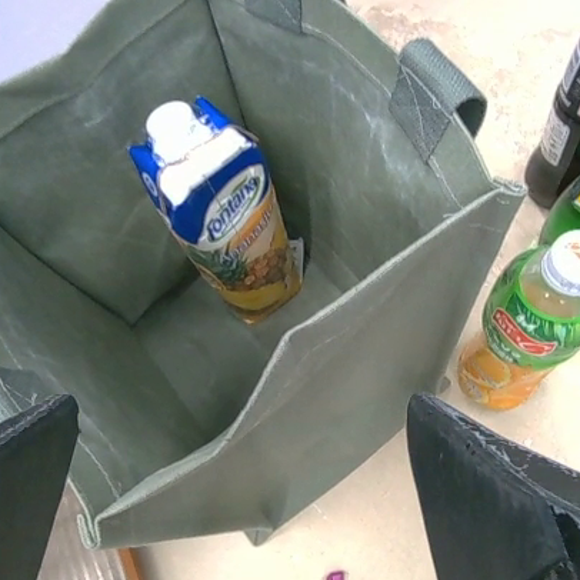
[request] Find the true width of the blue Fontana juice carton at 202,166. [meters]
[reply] 0.073 meters.
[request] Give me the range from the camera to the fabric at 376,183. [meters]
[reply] 0.319 meters.
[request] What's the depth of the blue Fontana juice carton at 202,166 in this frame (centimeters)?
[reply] 32.7 centimeters.
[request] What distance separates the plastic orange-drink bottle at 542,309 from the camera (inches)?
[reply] 11.9 inches.
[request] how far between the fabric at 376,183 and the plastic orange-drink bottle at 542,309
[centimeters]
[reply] 11.5 centimeters.
